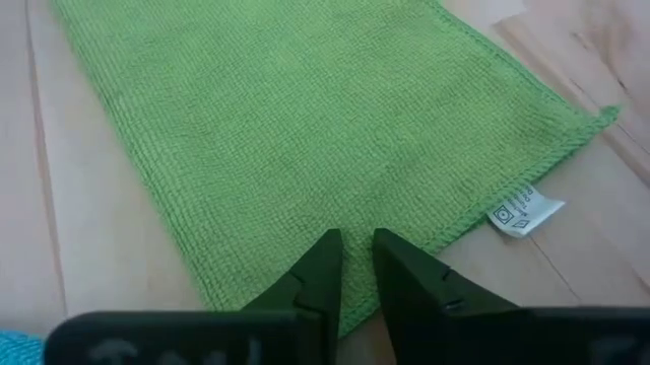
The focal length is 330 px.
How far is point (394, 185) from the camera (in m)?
0.116
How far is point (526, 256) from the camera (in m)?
0.105
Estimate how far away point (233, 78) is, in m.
0.138
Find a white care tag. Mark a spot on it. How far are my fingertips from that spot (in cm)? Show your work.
Where the fingertips would meet: pixel (358, 239), depth ≈ 10.9 cm
White care tag: pixel (524, 214), depth ≈ 10.9 cm
Forward = object depth - fingertip depth = 10.9 - 10.9 = 0.0 cm
Right of the fingertips ≈ 5.6 cm
Down from the fingertips ≈ -0.8 cm
Distance = sqrt(forward^2 + right^2 + down^2) = sqrt(0.0^2 + 5.6^2 + (-0.8)^2) = 5.7 cm
